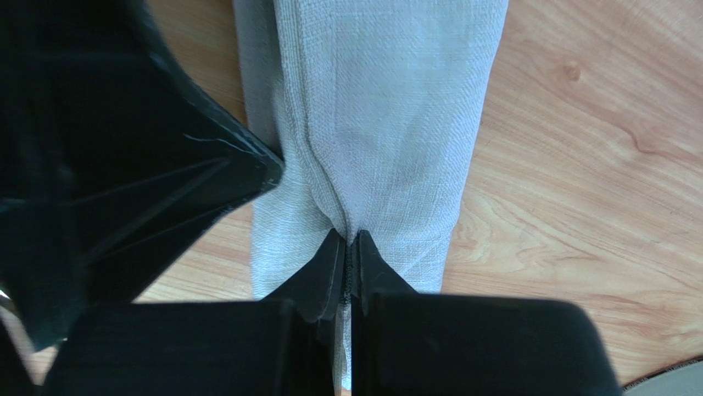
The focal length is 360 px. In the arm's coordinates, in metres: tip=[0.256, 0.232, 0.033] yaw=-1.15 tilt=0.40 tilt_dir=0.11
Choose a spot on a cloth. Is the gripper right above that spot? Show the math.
Cloth: at (367, 69)
Where the gripper would land: (340, 214)
Offset right in the picture: about 0.010 m
Offset up in the picture: about 0.066 m
Picture right, in the arm's axes = (cos(yaw), sin(yaw)) = (cos(-1.15), sin(-1.15)) = (0.408, -0.913)
Picture up, in the arm's axes = (-sin(yaw), cos(yaw)) = (0.913, 0.408)
Move = offset right * picture right + offset up * picture up = 0.010 * (0.408, -0.913) + 0.066 * (0.913, 0.408) = (0.064, 0.018) m
New position = tip + move = (0.256, 0.232) + (0.064, 0.018) = (0.320, 0.250) m
Length of the move = sqrt(0.064^2 + 0.018^2) = 0.066 m
Lined up (within 0.02 m)? 0.066 >= 0.02, so no
